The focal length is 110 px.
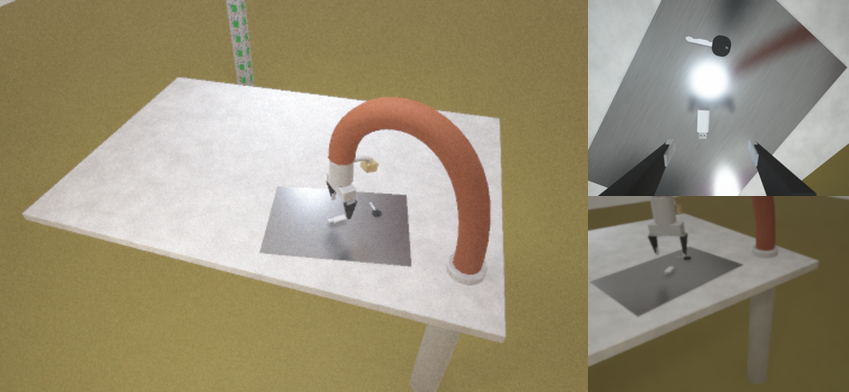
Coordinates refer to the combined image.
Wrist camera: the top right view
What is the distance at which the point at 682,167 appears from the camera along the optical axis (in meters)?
0.183

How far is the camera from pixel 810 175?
1024 millimetres

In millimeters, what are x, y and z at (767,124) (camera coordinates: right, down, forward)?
(79, 43, 175)

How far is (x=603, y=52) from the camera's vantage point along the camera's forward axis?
0.452 ft

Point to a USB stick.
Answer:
[703,122]

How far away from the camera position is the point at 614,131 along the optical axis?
0.527 feet

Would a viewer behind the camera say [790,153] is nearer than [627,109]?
No

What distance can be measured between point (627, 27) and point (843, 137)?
0.378 metres

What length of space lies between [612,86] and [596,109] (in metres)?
0.043

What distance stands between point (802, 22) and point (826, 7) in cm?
3.5

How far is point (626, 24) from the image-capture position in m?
0.132

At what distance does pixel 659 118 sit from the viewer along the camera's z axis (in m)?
0.161

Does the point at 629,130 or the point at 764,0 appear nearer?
the point at 764,0

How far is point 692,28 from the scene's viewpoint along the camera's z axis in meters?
0.136

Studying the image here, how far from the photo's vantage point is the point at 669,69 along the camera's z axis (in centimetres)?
14.6

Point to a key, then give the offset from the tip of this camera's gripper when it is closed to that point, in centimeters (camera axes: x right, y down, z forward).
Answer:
[715,44], offset (0.3, -11.8, 2.6)

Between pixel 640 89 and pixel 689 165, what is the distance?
5.68 inches

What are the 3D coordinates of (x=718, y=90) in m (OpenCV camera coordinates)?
(0.001, -0.011, 0.157)

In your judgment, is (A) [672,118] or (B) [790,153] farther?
(B) [790,153]
